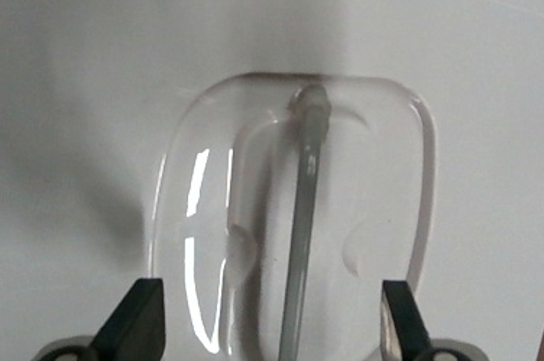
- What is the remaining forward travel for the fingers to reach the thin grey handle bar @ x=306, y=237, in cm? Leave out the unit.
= 1.7
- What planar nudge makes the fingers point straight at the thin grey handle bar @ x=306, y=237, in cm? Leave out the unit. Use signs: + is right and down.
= 1.0, -2.1
